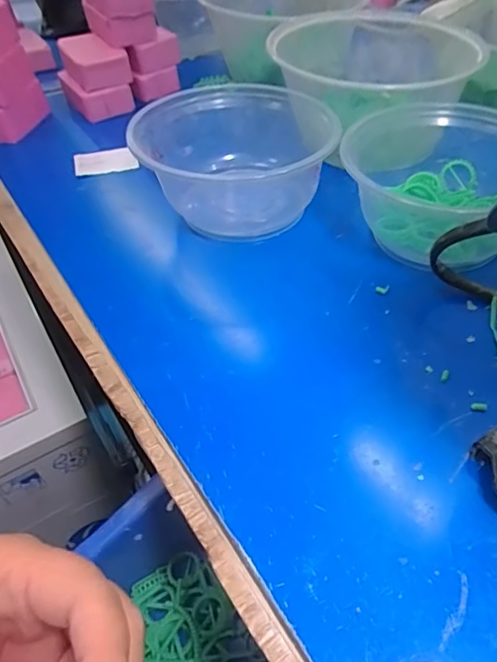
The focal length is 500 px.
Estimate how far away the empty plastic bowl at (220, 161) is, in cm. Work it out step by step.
Edges: (126, 142), (340, 142)
Actual span ≈ 15.0 cm
Span in the image = 340 − 126 = 214 px
Depth = focal length × actual span / span in the image = 500 × 15.0 / 214 = 35.0 cm
